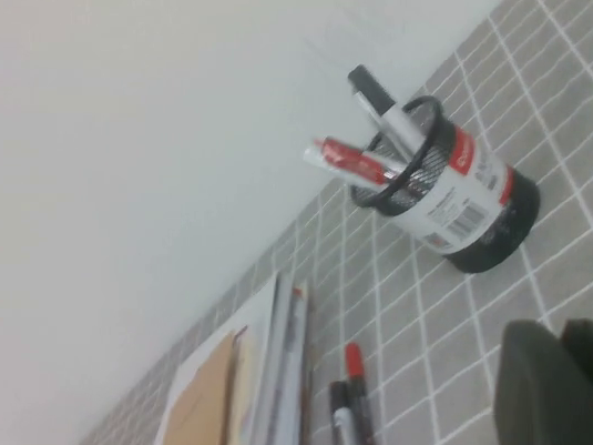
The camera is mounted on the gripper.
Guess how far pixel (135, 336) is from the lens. 108 cm
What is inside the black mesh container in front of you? Red and black markers with white parts are inside the black mesh container.
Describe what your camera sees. A tilted view shows a black mesh holder with markers in it on a grey gridded surface, with more markers and some flat brown and white items lying nearby against a pale background, and a dark blurry shape at the lower right edge.
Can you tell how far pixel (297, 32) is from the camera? 77 cm
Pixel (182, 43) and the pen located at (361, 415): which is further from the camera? pixel (182, 43)
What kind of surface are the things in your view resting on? They are resting on a grey surface marked with a grid of pale lines.
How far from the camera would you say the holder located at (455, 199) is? 44 cm
